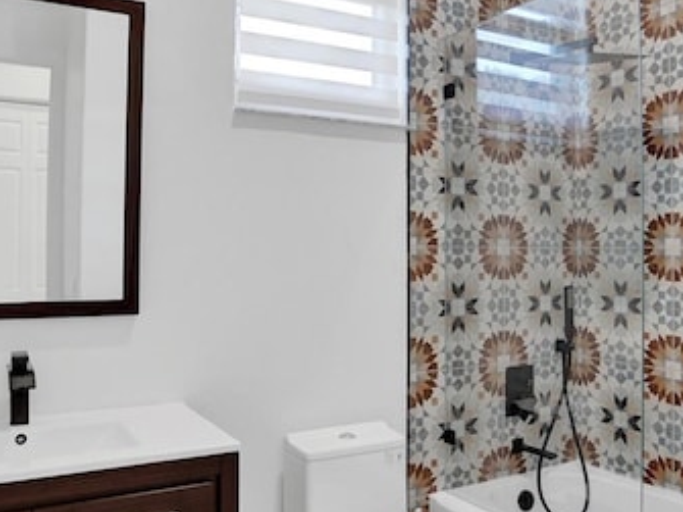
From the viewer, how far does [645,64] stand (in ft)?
8.33

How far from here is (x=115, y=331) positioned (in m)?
1.95

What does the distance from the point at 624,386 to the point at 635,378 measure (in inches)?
2.2

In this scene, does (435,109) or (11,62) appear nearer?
(11,62)

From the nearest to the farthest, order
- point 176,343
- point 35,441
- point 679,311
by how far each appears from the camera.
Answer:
point 35,441 < point 176,343 < point 679,311

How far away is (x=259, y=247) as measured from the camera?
2.17 metres

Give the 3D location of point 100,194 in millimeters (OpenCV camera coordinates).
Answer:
(-666, -167, 1939)

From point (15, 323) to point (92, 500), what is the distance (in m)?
0.61

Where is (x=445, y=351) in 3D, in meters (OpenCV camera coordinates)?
(0.37, 0.35, 2.48)

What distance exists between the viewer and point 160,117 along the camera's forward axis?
2.04m

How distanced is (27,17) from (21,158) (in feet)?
1.23

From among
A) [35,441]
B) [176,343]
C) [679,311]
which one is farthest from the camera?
[679,311]

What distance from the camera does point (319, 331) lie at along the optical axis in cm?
227

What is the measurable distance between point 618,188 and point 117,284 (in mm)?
1540

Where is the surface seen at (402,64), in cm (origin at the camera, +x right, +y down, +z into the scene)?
(21, -66, 243)

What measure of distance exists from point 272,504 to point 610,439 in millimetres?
1154

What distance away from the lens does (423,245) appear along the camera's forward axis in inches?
96.9

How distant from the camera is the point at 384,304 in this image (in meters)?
2.38

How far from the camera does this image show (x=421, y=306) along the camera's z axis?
96.4 inches

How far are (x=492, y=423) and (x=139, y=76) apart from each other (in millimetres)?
1586

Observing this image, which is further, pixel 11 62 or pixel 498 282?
pixel 498 282

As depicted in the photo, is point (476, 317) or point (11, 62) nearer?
point (11, 62)

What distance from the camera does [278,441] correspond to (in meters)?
2.18
